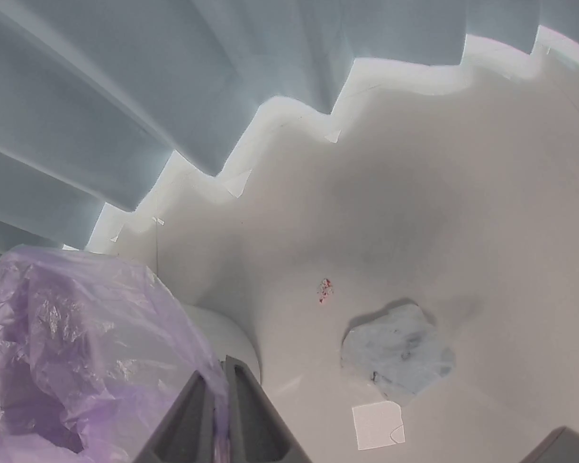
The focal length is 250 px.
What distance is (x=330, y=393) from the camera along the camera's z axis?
0.264 m

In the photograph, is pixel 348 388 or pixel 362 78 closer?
pixel 348 388

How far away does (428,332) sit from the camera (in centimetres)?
22.3

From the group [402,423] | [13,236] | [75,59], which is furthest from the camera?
[13,236]

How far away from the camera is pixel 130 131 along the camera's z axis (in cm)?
34.3

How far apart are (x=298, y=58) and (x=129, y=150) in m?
0.312

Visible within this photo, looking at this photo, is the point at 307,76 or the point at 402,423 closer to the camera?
the point at 402,423

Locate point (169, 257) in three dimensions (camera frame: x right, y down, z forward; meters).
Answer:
(-0.213, 0.046, 0.403)

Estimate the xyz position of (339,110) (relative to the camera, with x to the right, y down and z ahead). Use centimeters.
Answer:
(9.0, -20.1, 40.1)

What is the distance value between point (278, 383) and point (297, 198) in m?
0.258

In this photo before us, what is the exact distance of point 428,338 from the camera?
0.215 metres

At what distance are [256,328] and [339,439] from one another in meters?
0.177

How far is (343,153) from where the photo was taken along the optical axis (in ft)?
1.220

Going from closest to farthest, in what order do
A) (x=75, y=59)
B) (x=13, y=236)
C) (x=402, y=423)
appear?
(x=75, y=59), (x=402, y=423), (x=13, y=236)

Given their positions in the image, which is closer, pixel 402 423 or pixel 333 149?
pixel 402 423

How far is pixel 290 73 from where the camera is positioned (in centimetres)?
32.4

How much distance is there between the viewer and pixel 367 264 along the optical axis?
1.006 ft

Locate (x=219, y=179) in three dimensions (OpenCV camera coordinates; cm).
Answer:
(-12.5, -9.6, 43.1)

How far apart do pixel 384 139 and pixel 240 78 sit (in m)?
0.234

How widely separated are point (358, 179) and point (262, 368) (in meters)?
0.288

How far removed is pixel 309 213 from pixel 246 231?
10.0 centimetres

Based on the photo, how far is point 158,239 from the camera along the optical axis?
42.5 centimetres

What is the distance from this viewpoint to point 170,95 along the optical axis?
0.268 m
